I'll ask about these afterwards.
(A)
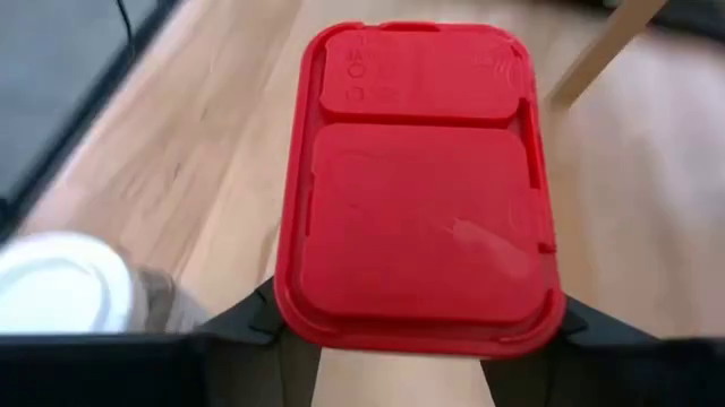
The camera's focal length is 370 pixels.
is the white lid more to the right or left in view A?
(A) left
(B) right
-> (A)
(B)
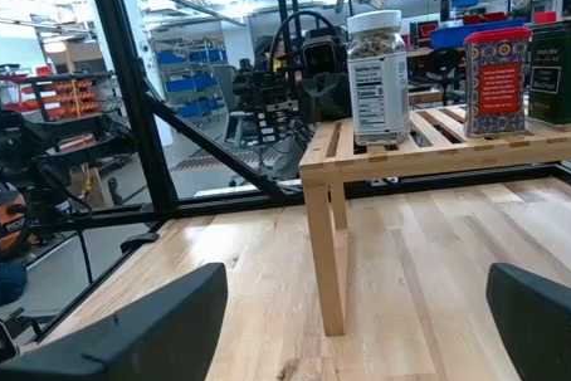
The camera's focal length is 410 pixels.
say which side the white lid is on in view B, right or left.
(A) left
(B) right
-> (B)
